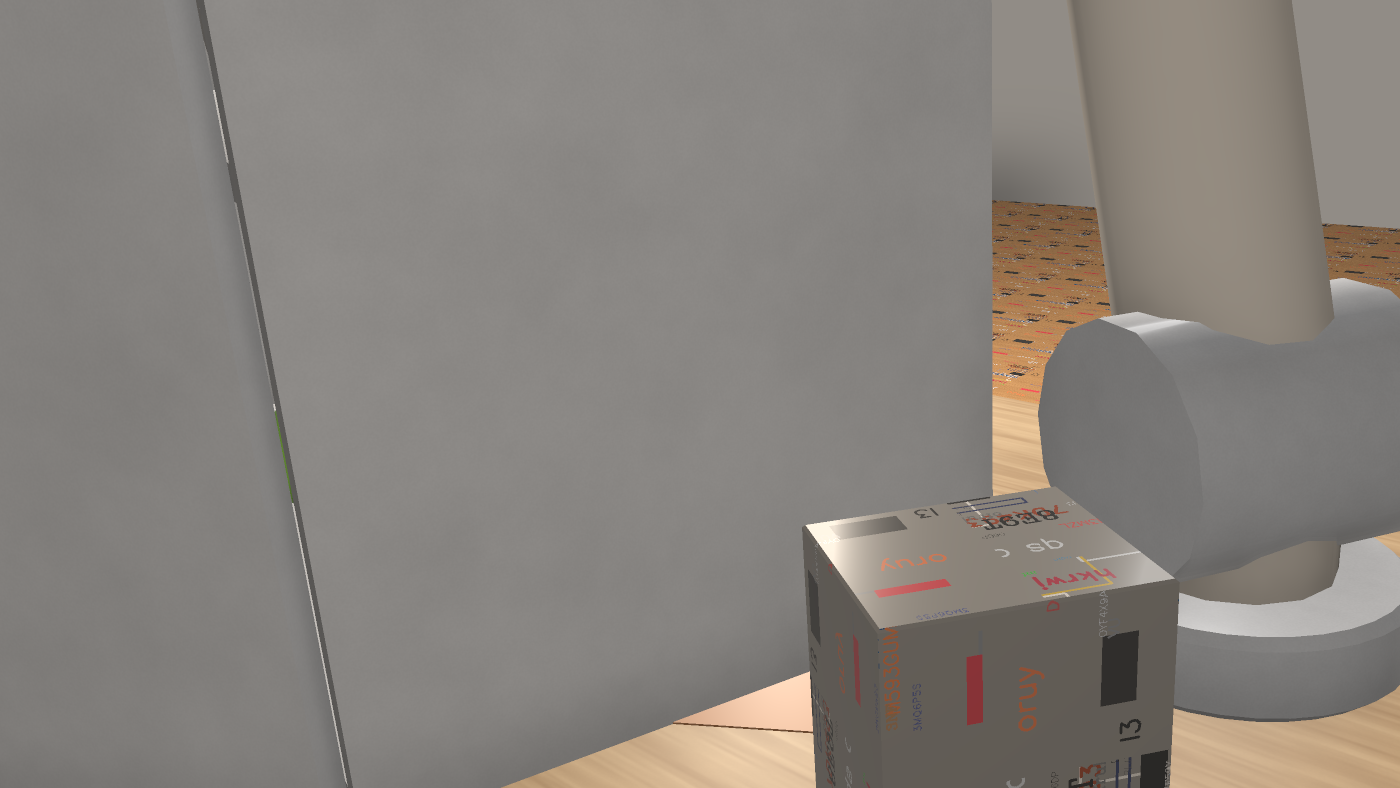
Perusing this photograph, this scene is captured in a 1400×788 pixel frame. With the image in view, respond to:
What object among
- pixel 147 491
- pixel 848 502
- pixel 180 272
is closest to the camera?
pixel 180 272

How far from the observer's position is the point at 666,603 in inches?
18.38

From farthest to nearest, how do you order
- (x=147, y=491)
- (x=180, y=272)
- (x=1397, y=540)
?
(x=1397, y=540)
(x=147, y=491)
(x=180, y=272)

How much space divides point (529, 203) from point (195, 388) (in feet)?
0.39

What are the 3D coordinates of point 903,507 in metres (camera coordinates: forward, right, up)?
(0.513, 0.084, -0.047)

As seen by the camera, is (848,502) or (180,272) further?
(848,502)

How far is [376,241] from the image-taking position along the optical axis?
0.38 meters

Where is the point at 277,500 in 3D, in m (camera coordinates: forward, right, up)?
(0.388, -0.132, -0.033)

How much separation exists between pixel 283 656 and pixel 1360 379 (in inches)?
15.08

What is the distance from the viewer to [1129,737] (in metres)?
0.31

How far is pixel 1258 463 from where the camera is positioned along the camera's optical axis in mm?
429

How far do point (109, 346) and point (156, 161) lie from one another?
63mm

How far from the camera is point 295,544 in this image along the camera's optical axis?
15.65 inches

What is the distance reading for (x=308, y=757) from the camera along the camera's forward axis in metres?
0.41

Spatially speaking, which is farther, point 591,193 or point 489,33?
point 591,193

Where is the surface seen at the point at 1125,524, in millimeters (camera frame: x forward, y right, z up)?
(471, 161, -49)

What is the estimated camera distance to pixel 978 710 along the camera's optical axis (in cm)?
29.8

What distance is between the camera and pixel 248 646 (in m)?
0.40

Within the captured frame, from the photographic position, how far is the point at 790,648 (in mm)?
501

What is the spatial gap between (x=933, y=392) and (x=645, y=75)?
0.18 m

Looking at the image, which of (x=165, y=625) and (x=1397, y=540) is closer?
(x=165, y=625)

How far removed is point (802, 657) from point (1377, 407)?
233 mm

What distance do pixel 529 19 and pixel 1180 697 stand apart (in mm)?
333
